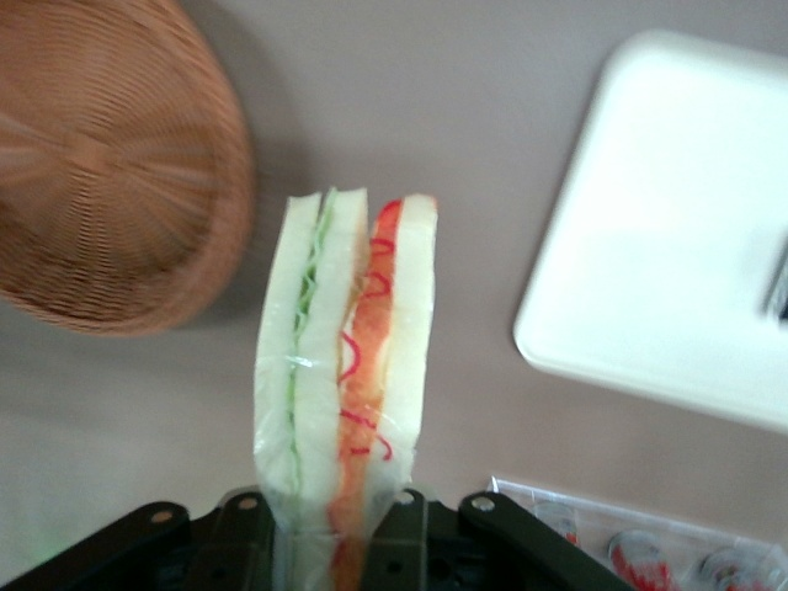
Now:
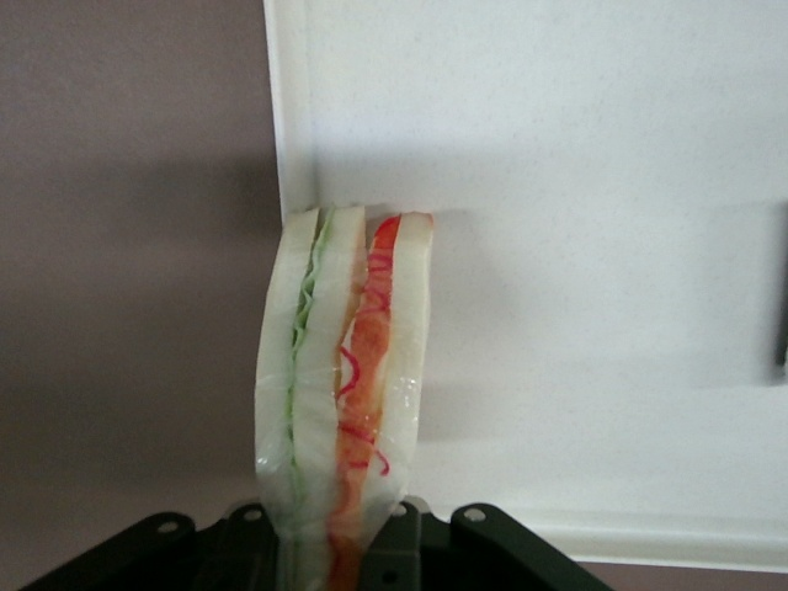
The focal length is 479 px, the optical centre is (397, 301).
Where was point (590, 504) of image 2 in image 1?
[655, 364]
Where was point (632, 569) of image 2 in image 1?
[664, 407]
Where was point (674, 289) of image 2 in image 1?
[733, 258]
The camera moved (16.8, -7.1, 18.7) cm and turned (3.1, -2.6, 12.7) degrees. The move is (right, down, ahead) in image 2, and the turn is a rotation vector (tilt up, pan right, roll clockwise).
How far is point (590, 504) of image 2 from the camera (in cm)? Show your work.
Same point in image 1: (655, 364)
Lens distortion: small
Corrected for the turn = (655, 364) rotated by (-3.1, 2.6, -12.7) degrees = (696, 330)
Shift in y = 330 - 504 = -174 px
Pixels from centre = 330 - 301 = 29 px
Depth = (focal length · move down - pixels from centre · move ahead) / shift = (479 · (-7.1) - 29 · 18.7) / (-174) = (-3400.9 - 542.3) / (-174) = -3943.2 / (-174) = 22.7 cm
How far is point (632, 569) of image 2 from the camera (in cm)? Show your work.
Same point in image 1: (664, 407)
Lens distortion: small
Corrected for the turn = (664, 407) rotated by (-3.1, 2.6, -12.7) degrees = (717, 371)
Shift in y = 371 - 569 = -198 px
Pixels from centre = 371 - 301 = 70 px
Depth = (focal length · move down - pixels from centre · move ahead) / shift = (479 · (-7.1) - 70 · 18.7) / (-198) = (-3400.9 - 1309) / (-198) = -4709.9 / (-198) = 23.8 cm
